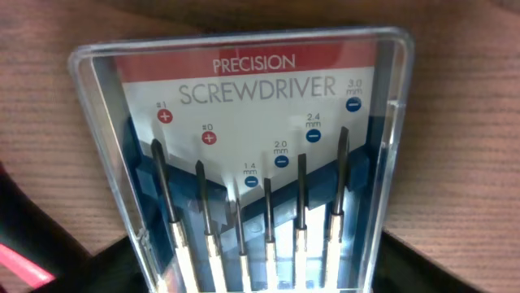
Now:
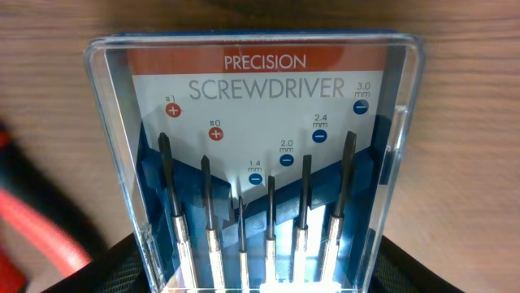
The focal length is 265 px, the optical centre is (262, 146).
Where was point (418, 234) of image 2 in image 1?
hidden
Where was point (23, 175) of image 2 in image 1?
[12, 214]
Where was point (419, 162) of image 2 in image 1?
[442, 203]
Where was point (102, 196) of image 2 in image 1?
[98, 233]
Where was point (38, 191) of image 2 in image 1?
[29, 231]
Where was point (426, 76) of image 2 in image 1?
[454, 115]
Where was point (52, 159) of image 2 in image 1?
[44, 195]
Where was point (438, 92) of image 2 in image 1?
[467, 132]
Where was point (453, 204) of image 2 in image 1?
[478, 246]
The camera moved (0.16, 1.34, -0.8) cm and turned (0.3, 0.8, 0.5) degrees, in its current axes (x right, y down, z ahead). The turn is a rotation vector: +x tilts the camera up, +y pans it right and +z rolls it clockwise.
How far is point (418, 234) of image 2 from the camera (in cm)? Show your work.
Match in image 1: hidden, so can't triangulate
Estimated depth ≈ 11.2 cm
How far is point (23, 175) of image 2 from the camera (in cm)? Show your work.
Match in image 1: (12, 214)
Lens distortion: small
With the camera's turn undone = (12, 214) rotated by (-0.3, -0.8, -0.5) degrees = (5, 219)
Shift in y = 219 − 175 = 44 px
Pixels from centre = 219 − 146 = 73 px
Depth = (focal length × move down − pixels from centre × move ahead) ÷ shift = (265 × 1.34 − 73 × (-0.8)) ÷ 44 = (355.1 − (-58.4)) ÷ 44 = 413.5 ÷ 44 = 9.4 cm
